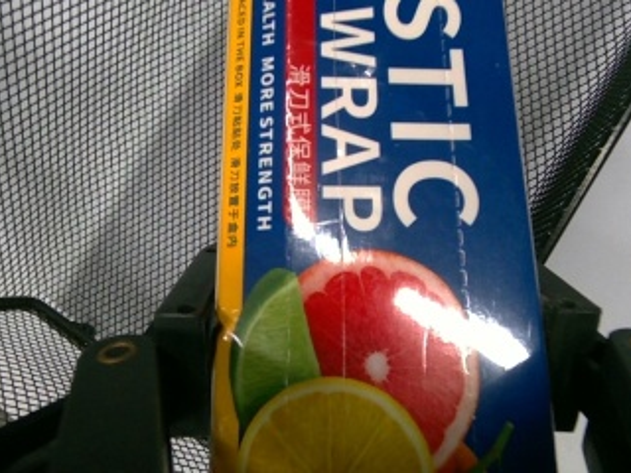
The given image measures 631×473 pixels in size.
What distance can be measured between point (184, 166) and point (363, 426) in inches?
6.44

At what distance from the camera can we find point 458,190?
0.079 meters

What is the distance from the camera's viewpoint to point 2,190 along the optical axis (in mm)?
221

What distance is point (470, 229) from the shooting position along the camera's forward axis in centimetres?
7.7

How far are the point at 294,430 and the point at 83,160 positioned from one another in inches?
7.70

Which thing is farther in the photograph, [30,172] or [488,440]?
[30,172]

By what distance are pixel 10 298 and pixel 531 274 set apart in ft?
0.733

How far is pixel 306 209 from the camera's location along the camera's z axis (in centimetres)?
7.9

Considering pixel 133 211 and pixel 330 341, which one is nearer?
pixel 330 341

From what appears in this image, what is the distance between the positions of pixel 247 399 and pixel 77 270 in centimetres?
17.3

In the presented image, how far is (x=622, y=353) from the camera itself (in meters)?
0.067

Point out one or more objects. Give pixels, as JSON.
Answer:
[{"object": "mesh", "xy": [62, 148]}]

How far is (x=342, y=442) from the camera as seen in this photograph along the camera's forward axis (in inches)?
2.76

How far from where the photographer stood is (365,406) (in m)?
0.071

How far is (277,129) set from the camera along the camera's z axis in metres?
0.083

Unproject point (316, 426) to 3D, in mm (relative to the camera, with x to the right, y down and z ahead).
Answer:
(0, 32, 71)

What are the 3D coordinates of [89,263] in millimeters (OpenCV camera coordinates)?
(-110, 13, 210)
